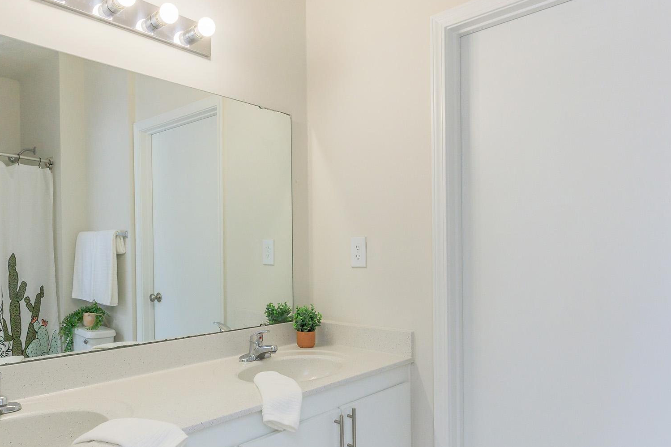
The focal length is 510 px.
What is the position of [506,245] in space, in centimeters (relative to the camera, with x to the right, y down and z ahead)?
(56, 8, 173)

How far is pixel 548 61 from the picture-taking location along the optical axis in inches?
66.1

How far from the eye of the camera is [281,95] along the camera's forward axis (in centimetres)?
215

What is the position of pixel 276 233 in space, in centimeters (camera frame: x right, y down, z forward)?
(-25, 4, 209)

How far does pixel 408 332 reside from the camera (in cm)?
186

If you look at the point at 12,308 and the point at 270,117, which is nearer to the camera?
the point at 12,308

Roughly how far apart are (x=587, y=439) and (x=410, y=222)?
0.88 meters

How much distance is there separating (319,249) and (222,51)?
2.87ft

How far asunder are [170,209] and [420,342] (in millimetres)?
1002

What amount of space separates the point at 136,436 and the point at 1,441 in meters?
0.39

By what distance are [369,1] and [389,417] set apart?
5.10ft

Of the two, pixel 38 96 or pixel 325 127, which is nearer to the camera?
pixel 38 96

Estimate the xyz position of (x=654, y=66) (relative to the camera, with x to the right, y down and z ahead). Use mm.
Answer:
(872, -427, 1491)

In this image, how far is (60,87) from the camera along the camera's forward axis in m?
1.46

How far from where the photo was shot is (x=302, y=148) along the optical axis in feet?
7.31

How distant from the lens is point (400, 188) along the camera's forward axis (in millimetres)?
1912

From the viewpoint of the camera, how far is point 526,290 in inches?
66.4

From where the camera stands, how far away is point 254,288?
1.99 meters

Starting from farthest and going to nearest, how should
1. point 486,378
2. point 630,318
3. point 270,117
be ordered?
point 270,117 → point 486,378 → point 630,318

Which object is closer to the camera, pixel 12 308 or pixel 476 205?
pixel 12 308

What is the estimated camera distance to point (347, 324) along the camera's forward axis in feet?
6.68

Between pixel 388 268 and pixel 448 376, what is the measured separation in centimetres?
44

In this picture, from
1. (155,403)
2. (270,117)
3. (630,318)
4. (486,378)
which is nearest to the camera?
(155,403)
